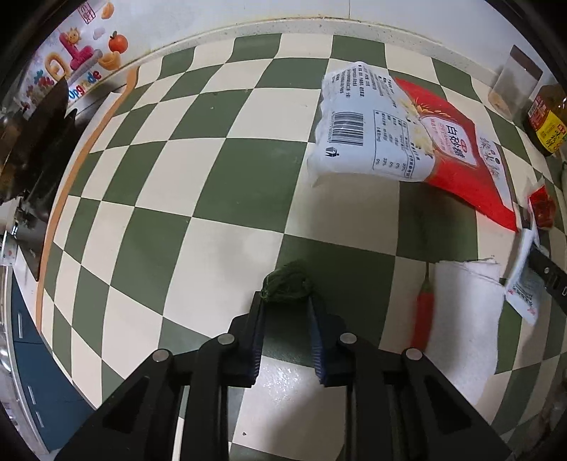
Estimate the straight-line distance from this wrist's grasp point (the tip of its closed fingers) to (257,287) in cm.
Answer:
1.7

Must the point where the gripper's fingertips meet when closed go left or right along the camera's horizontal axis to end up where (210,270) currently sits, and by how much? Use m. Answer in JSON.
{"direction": "left", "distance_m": 0.049}

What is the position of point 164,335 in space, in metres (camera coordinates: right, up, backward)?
(-0.086, -0.069, -0.131)

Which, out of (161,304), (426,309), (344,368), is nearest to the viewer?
(344,368)

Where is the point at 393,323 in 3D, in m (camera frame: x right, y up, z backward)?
(0.067, -0.050, -0.112)

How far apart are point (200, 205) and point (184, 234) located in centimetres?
2.6

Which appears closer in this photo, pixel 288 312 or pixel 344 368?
pixel 344 368

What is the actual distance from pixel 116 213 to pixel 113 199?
23mm

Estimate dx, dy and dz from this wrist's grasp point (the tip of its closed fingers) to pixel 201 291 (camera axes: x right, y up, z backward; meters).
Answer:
(-0.055, 0.001, -0.006)

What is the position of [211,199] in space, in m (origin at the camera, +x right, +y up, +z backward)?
(-0.054, 0.031, -0.156)

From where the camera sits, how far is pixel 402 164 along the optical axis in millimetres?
121

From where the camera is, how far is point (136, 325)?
13.6 centimetres

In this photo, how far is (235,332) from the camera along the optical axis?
0.08m

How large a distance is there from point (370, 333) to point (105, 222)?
0.26 m

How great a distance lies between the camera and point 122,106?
0.25 meters

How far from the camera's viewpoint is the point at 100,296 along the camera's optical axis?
148mm

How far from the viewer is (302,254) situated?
134mm

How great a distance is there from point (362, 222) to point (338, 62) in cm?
20.9

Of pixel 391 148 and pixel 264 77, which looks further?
pixel 264 77

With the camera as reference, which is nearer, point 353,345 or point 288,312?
point 353,345

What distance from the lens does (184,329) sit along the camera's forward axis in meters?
0.13

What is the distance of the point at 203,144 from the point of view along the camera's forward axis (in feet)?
0.58

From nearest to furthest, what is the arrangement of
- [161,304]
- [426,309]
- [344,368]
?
[344,368], [426,309], [161,304]

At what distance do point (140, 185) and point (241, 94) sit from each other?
0.463ft

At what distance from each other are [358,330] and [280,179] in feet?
0.37

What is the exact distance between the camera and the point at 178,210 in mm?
158

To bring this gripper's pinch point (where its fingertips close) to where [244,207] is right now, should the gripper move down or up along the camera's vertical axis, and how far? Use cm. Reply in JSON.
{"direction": "up", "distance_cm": 5.8}
